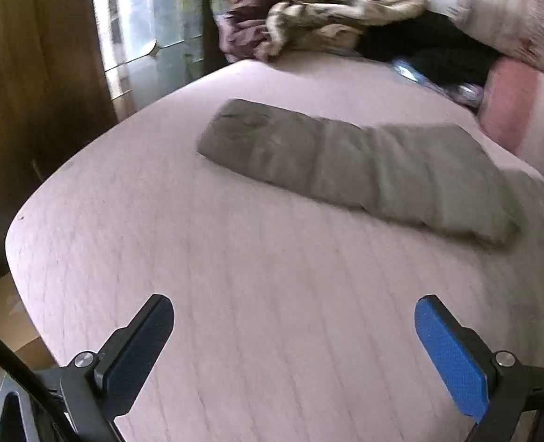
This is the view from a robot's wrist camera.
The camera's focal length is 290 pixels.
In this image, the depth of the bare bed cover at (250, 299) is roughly 23.2 centimetres.
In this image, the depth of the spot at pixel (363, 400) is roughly 17.7 centimetres.
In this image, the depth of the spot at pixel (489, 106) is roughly 49.9 centimetres.
